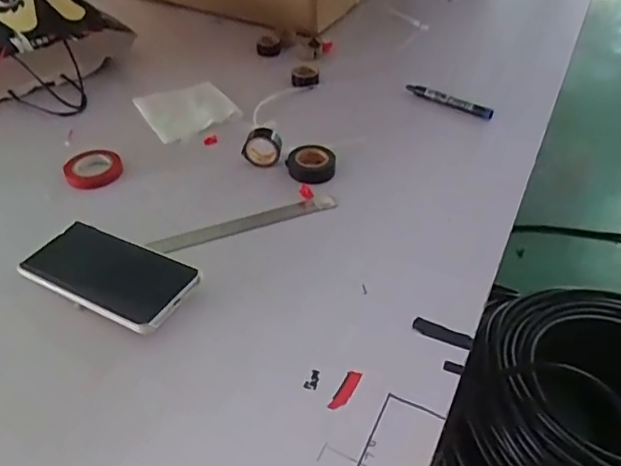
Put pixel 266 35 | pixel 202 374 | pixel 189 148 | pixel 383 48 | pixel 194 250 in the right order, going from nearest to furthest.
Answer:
pixel 202 374 → pixel 194 250 → pixel 189 148 → pixel 266 35 → pixel 383 48

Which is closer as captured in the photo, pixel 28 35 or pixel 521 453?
pixel 28 35

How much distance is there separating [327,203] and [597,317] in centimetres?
79.0

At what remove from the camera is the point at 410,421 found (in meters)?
0.412

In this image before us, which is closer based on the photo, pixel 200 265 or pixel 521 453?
pixel 200 265

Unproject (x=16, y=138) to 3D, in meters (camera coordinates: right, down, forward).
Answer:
(-0.373, -0.119, 0.717)

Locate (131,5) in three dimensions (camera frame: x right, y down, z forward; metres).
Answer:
(-0.332, -0.422, 1.052)

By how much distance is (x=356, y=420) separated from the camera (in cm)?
41.1

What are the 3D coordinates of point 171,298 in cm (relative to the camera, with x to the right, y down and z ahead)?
(-11.6, 5.5, 47.2)

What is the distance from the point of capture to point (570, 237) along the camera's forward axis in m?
1.607

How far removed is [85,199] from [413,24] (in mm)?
661

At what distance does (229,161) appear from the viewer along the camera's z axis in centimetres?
65.9

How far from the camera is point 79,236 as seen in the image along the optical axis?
547 mm

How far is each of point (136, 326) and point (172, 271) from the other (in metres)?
0.063

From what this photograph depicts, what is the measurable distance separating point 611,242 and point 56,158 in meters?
1.486

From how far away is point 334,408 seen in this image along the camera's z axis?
0.420 metres

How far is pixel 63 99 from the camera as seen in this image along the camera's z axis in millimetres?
731

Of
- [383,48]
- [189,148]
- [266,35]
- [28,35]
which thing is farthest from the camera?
[383,48]

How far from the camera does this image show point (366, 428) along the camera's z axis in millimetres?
407

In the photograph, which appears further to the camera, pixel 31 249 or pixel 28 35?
pixel 28 35

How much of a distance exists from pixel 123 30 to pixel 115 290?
0.509 meters

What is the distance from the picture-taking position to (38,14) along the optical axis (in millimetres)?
778

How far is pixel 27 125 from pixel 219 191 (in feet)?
0.980
